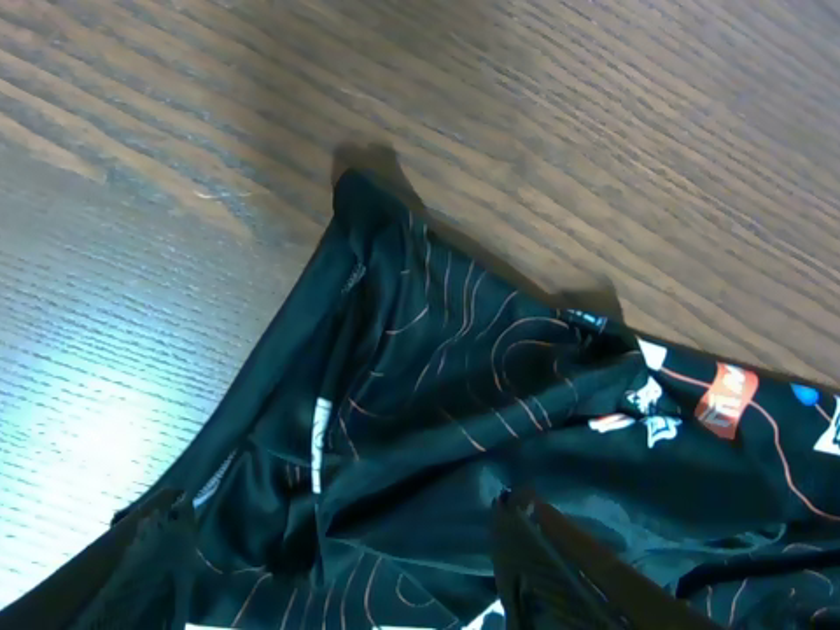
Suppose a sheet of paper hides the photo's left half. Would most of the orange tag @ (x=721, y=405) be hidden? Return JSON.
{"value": "no"}
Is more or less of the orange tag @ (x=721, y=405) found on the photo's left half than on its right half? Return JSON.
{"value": "less"}
